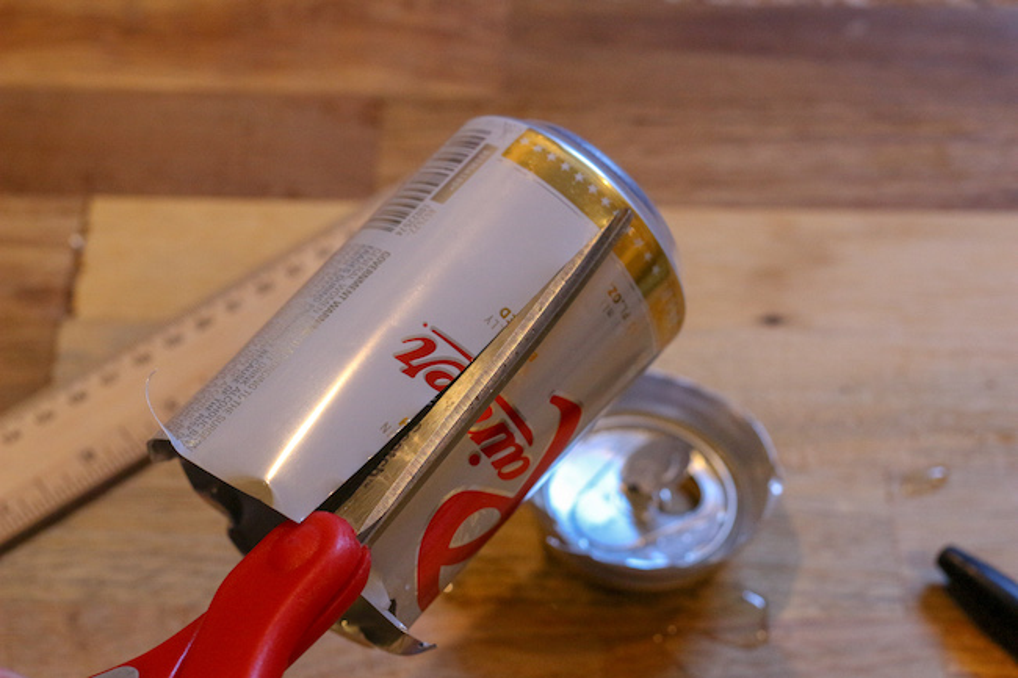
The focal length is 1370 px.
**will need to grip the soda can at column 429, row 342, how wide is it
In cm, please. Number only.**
5.8

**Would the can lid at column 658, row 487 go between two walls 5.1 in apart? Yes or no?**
yes

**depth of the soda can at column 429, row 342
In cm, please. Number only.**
26.0

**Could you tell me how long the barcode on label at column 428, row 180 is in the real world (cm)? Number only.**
3.2

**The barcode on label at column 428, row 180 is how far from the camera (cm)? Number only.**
28.2

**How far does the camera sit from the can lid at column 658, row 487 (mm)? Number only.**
335

